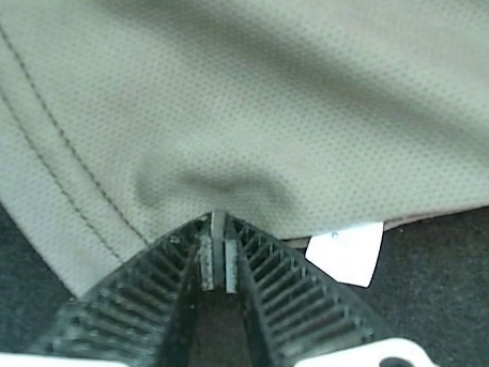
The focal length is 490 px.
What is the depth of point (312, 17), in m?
0.144
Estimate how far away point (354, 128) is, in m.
0.150
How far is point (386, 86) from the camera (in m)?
0.144
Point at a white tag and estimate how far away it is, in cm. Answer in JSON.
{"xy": [348, 254], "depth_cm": 15.2}
